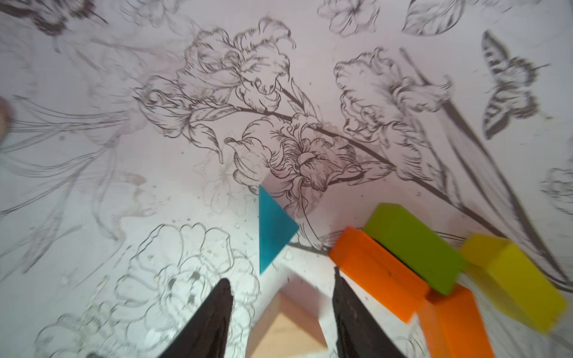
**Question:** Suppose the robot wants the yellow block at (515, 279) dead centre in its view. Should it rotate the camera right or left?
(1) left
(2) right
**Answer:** (2) right

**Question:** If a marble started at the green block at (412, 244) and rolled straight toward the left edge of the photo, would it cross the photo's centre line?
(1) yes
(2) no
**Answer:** (1) yes

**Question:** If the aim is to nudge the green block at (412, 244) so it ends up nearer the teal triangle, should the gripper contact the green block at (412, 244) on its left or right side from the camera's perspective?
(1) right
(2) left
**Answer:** (1) right

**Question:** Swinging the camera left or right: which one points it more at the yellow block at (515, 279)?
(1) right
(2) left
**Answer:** (1) right

